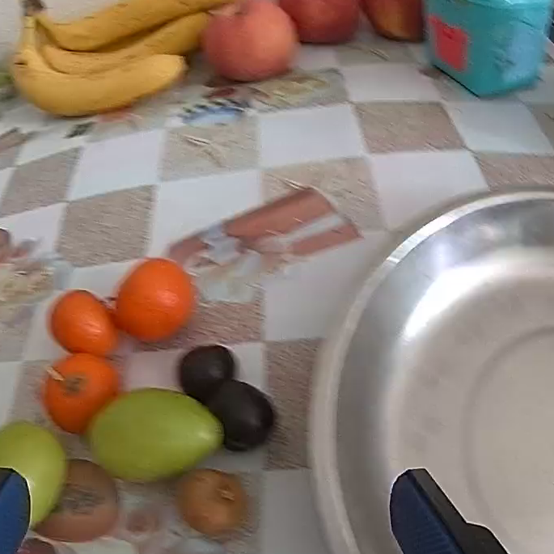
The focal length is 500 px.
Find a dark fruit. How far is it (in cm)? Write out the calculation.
Position in the image: (247, 416)
Endpoints: (227, 379), (257, 447)
Span in pixels = sqrt((257 - 227)**2 + (447 - 379)**2) = 74 px
True span ~ 2.8 cm
Depth = focal length * true span / span in pixels = 500 * 2.8 / 74 = 18.9 cm
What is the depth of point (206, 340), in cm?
23.4
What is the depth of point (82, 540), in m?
0.197
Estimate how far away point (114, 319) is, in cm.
22.6
